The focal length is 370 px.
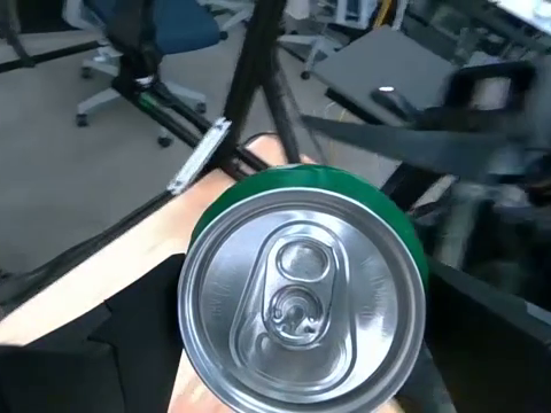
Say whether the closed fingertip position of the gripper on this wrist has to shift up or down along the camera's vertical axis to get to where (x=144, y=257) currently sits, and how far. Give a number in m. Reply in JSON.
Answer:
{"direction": "down", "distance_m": 0.056}

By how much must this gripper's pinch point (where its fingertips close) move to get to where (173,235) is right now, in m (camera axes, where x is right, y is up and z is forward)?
(-0.170, -0.027, 0.476)

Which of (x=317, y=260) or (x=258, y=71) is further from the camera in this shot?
(x=258, y=71)

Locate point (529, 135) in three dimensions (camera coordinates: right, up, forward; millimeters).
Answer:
(97, 27, 141)

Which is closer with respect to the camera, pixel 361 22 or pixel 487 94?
pixel 487 94

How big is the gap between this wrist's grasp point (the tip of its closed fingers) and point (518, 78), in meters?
0.114

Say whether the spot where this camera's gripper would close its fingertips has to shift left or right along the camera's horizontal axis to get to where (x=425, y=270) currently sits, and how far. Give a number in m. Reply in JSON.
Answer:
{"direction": "right", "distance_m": 0.027}

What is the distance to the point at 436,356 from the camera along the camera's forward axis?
91 millimetres

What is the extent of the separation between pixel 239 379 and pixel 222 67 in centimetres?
261.2

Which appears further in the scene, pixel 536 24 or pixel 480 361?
pixel 536 24

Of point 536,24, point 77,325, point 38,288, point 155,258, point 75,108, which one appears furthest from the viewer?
point 536,24

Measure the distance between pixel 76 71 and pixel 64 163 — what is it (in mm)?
710

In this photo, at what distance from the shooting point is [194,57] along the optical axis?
2.441 metres

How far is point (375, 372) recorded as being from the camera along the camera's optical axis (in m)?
0.082

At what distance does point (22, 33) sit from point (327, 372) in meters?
2.586

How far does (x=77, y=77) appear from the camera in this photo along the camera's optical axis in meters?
2.018

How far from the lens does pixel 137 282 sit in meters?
0.084

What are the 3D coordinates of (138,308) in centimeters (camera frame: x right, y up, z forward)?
(-2.6, -2.0, 7.1)

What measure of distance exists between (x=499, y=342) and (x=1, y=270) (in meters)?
1.569

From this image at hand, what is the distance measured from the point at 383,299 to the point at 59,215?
5.427ft

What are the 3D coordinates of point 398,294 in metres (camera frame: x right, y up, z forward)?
(0.028, -0.020, 0.084)

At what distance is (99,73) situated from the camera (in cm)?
208.9

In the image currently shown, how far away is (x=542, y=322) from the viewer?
0.219 ft

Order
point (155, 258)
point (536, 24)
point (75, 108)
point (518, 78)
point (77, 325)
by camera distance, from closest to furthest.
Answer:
point (77, 325) → point (518, 78) → point (155, 258) → point (75, 108) → point (536, 24)

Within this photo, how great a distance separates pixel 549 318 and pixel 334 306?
4.1 centimetres

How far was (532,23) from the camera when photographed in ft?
7.627

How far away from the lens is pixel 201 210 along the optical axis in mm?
636
